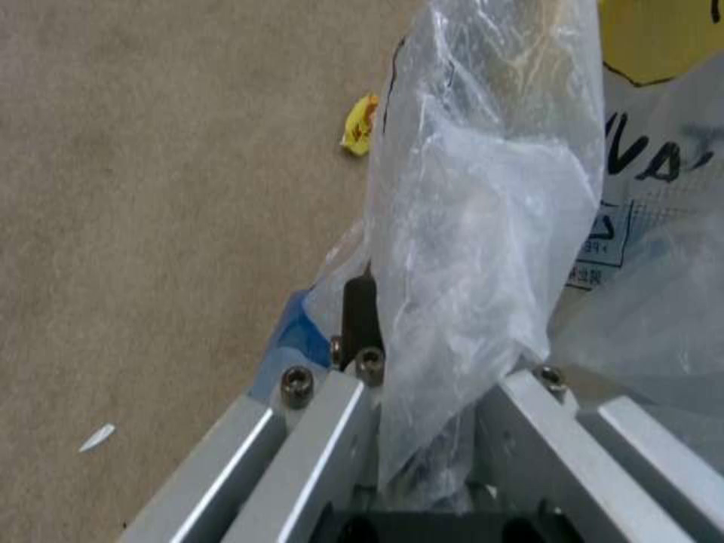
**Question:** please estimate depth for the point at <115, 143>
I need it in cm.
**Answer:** 46 centimeters, roughly.

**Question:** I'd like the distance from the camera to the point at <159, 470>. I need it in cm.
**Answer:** 34 centimeters, roughly.

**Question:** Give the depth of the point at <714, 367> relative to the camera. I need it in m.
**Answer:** 0.18 meters or so.

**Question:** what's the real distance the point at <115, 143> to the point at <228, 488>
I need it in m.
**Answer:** Approximately 0.51 meters.

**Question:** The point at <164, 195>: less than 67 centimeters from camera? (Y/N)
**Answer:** Y

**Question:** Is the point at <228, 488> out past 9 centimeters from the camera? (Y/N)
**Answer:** N

